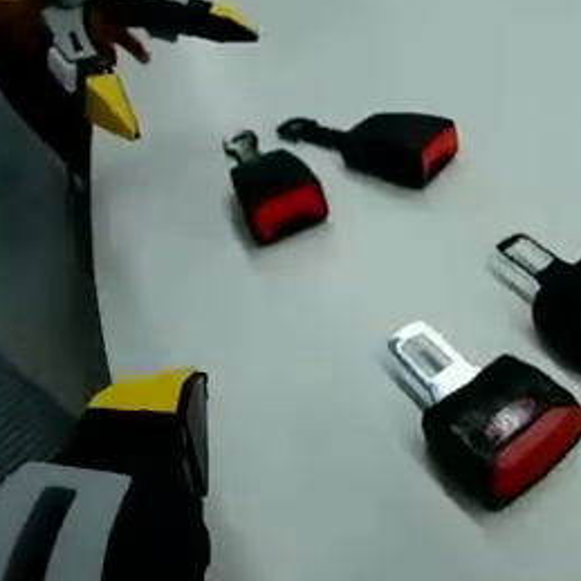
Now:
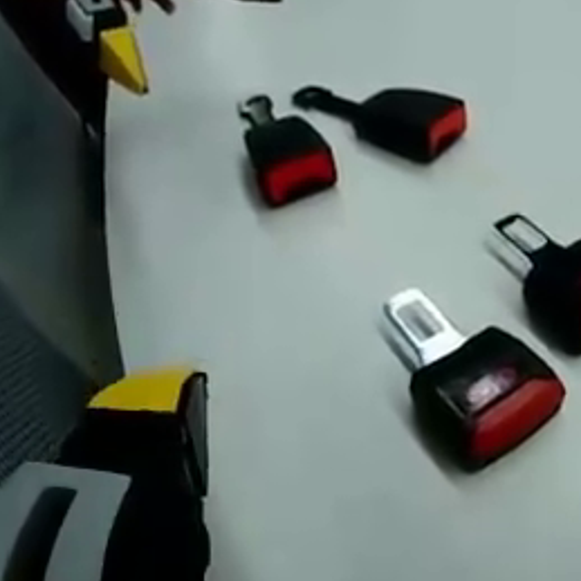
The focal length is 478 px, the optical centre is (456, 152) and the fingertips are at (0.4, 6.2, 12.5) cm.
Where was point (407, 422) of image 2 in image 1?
[422, 462]
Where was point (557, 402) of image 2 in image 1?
[579, 429]
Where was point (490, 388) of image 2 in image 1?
[508, 421]
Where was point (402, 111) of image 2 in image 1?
[391, 135]
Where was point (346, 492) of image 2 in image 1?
[364, 537]
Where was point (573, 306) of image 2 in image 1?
out of view
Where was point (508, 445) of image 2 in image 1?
[531, 479]
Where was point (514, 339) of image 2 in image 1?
[529, 366]
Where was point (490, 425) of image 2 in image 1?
[511, 460]
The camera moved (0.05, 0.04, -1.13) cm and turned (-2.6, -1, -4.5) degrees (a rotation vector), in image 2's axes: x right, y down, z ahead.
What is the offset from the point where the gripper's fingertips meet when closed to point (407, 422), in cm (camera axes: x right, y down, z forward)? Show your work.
Same point in image 1: (422, 462)
Lens distortion: too large to triangulate
Estimated depth: about 18.1 cm
Right of the camera: about -2.1 cm
Down from the camera: about 11.6 cm
Offset = (right, down, depth) - fingertips = (-2.1, 11.6, 18.1) - (0.4, 6.2, 12.5) = (-2.5, 5.4, 5.6) cm
Between the fingers? no
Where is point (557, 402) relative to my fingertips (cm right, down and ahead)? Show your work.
Same point in image 1: (579, 429)
Lens distortion: too large to triangulate
Estimated depth: about 17.2 cm
Right of the camera: about 4.1 cm
Down from the camera: about 10.2 cm
Offset = (right, down, depth) - fingertips = (4.1, 10.2, 17.2) - (0.4, 6.2, 12.5) = (3.7, 4.0, 4.7) cm
Between the fingers? no
